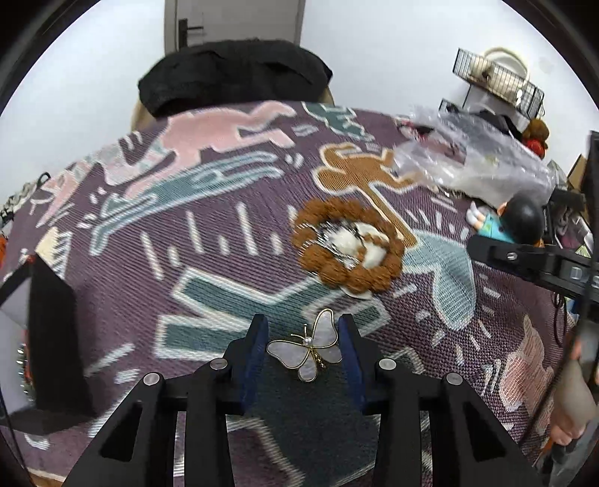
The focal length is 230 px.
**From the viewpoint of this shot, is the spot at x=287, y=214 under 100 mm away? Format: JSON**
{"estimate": false}

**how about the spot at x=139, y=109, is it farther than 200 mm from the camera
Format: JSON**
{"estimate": true}

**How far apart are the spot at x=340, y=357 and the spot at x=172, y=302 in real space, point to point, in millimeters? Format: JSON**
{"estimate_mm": 119}

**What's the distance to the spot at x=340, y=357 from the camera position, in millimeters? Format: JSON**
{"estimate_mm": 132}

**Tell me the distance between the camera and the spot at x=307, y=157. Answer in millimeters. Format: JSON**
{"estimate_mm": 267}

